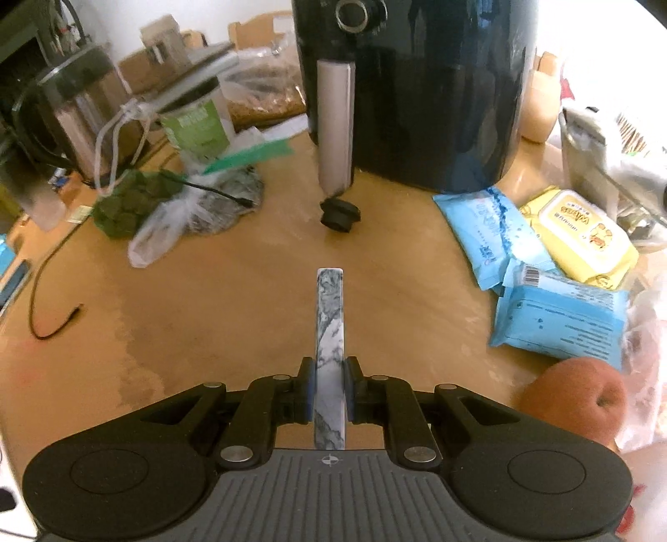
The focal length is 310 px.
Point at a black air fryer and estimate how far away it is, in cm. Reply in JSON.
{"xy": [417, 84], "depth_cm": 21.8}
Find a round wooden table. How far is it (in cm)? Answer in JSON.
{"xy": [229, 299], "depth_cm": 27.1}
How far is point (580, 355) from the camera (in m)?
0.17
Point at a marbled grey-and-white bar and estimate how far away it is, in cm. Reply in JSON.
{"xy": [330, 333], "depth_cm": 13.8}
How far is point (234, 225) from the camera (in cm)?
32.0
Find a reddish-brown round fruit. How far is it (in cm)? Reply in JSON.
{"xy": [579, 405], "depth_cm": 13.2}
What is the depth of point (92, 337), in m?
0.27
